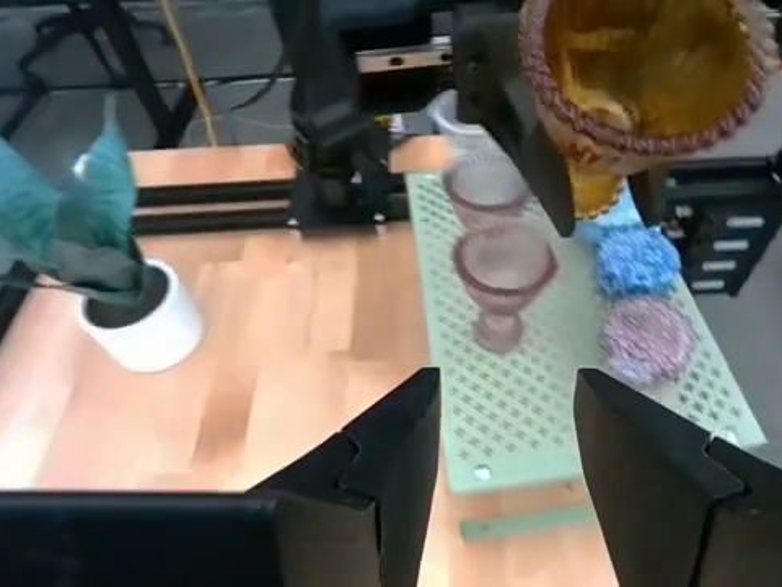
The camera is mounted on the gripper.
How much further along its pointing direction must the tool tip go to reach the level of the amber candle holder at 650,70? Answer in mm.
Still 72mm.
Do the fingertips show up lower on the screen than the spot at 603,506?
No.
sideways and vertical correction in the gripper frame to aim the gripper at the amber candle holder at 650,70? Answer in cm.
You'd move 4.7cm right and 6.6cm up.
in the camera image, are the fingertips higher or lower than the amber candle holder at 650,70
The fingertips are lower in the camera image.
